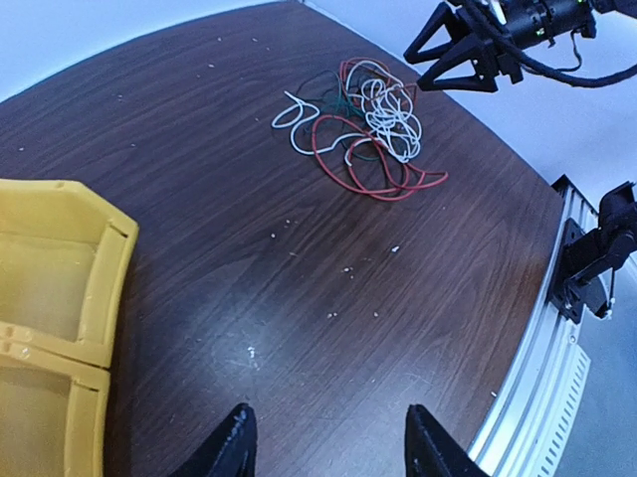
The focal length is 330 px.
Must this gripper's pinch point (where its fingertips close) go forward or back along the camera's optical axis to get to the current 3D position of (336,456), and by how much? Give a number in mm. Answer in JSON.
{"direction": "forward", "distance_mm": 136}

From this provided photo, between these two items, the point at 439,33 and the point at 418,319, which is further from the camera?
the point at 439,33

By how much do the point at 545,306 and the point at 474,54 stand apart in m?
0.315

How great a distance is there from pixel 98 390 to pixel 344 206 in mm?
282

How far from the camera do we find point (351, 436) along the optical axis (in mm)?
240

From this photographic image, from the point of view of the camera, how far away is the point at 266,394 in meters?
0.240

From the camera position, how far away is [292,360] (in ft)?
0.851

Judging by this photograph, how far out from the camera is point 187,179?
31.3 cm

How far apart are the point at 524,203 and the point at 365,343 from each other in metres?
0.353

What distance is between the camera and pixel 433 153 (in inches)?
17.30

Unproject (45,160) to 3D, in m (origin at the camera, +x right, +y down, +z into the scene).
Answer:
(-0.315, -0.099, 0.274)

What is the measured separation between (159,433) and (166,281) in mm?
125

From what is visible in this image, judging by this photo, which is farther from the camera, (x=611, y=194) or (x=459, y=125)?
(x=459, y=125)

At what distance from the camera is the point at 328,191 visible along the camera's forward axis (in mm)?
353

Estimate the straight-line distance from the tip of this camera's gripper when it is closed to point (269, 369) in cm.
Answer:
17.0

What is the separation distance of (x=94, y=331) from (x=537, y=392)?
42.7 centimetres

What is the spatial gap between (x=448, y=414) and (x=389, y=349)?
86 millimetres

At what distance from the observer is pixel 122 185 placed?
11.38 inches

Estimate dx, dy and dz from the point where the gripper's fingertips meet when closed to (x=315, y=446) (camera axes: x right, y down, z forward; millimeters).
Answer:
(-10, 101, 136)

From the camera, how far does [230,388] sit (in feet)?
0.771

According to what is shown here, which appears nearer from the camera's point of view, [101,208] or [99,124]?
[101,208]

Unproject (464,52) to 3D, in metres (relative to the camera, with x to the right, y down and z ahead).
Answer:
(0.121, -0.173, 0.244)

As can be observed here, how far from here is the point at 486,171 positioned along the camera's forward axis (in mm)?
459

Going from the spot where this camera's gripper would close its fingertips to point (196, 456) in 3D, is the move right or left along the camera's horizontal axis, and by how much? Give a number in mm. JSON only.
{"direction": "left", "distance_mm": 31}

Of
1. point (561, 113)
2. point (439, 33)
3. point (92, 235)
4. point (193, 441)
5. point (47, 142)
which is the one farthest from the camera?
point (439, 33)

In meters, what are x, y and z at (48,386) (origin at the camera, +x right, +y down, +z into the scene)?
(-0.220, 0.109, 0.185)

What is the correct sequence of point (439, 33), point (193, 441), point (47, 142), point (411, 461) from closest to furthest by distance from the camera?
point (411, 461)
point (193, 441)
point (47, 142)
point (439, 33)
